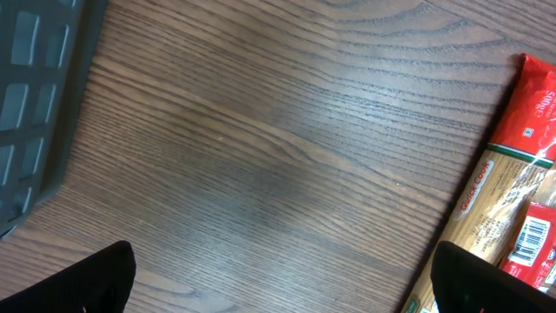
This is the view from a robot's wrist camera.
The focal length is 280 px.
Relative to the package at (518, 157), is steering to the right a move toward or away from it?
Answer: toward
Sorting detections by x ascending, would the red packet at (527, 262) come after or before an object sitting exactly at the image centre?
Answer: after
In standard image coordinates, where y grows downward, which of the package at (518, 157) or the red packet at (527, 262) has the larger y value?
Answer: the red packet
